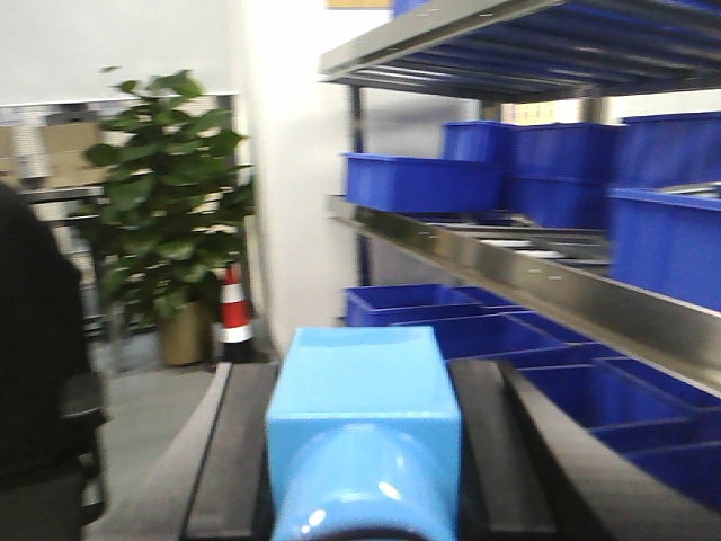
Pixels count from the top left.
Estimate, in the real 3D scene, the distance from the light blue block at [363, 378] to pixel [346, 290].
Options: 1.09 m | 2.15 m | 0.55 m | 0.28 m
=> 2.15 m
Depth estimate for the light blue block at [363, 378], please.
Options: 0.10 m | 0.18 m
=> 0.10 m
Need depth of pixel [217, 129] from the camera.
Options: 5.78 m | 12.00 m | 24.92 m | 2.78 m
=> 2.78 m
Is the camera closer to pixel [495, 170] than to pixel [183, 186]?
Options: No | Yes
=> Yes
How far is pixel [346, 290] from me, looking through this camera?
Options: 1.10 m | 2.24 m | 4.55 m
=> 2.24 m
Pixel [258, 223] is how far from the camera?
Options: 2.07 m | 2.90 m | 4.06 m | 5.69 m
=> 2.90 m
